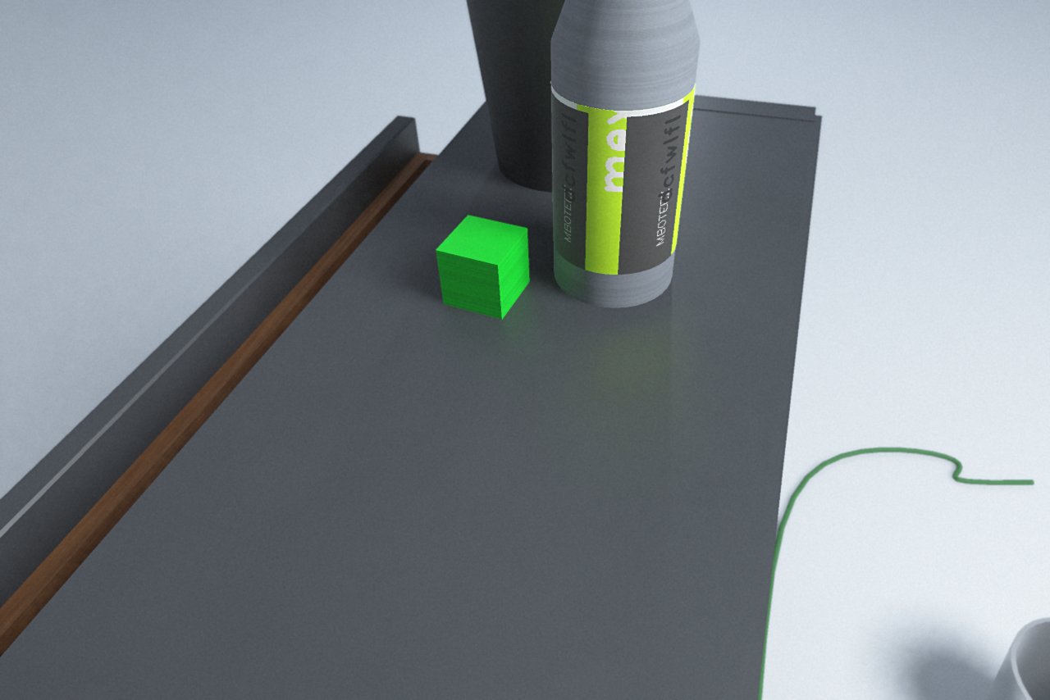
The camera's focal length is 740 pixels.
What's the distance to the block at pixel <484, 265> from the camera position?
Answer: Around 25.3 cm.
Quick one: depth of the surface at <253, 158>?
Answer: Around 125.9 cm.
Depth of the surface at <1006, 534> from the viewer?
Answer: Around 67.0 cm.
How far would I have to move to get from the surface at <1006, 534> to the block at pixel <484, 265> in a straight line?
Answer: Around 64.4 cm.
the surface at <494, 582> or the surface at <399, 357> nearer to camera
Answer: The surface at <494, 582>.
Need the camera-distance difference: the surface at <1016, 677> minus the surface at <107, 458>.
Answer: Around 21.4 cm.
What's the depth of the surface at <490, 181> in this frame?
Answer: Around 33.9 cm.
